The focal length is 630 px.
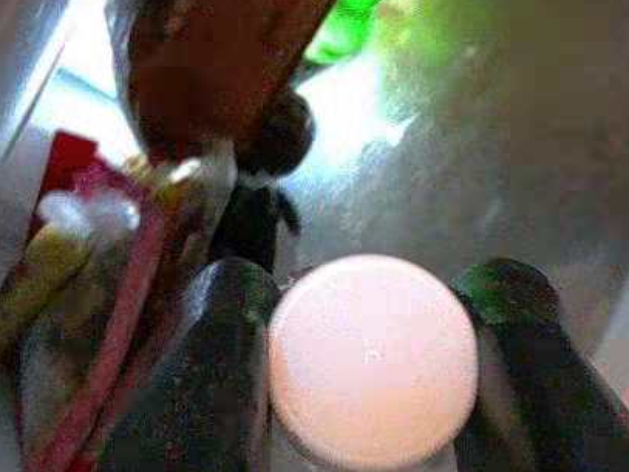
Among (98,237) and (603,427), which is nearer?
(603,427)

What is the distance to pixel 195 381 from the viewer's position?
0.067 m

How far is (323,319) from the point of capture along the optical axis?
84mm

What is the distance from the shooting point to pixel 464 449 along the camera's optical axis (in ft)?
0.279

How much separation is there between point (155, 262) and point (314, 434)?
301 mm

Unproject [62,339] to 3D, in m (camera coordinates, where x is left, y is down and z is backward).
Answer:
(0.158, 0.065, -0.392)

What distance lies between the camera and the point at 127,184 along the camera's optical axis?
41.8cm

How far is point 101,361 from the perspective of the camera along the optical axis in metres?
0.352

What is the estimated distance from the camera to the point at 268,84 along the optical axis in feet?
1.156

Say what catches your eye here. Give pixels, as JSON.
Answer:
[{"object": "clear bottle", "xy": [367, 435]}]

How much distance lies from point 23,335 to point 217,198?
179 mm

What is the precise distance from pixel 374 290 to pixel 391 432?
0.062ft

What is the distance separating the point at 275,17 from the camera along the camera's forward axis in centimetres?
32.4

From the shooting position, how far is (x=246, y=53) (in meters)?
0.338

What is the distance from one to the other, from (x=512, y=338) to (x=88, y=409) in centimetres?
32.2

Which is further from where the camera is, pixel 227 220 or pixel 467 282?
pixel 227 220

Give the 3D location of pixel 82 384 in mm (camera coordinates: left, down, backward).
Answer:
(135, 86, -363)
